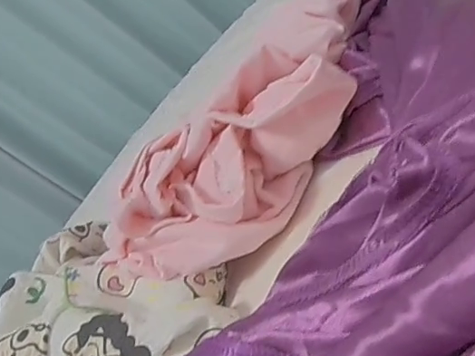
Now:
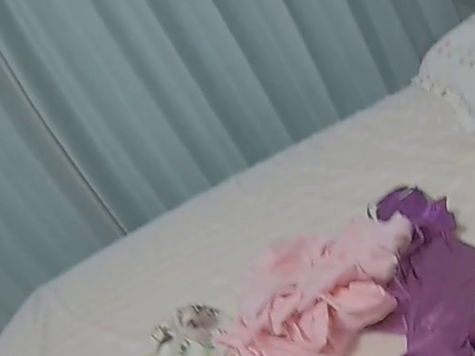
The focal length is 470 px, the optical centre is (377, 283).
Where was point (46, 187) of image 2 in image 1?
out of view
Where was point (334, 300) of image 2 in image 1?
[245, 119]
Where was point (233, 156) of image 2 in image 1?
[169, 77]
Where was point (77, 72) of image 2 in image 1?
out of view
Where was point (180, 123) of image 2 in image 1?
[102, 65]
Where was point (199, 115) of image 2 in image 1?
[119, 48]
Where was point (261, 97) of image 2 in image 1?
[179, 3]
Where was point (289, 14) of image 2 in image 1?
out of view
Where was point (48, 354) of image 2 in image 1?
out of view
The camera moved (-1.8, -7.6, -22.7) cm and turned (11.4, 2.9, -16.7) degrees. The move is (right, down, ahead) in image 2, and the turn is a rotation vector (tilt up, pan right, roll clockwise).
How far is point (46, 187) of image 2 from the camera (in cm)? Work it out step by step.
In image 1: out of view, so can't triangulate
Estimated depth ≈ 163.6 cm
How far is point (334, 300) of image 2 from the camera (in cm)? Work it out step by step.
In image 1: (245, 119)
Lens distortion: too large to triangulate
Estimated depth ≈ 47.5 cm
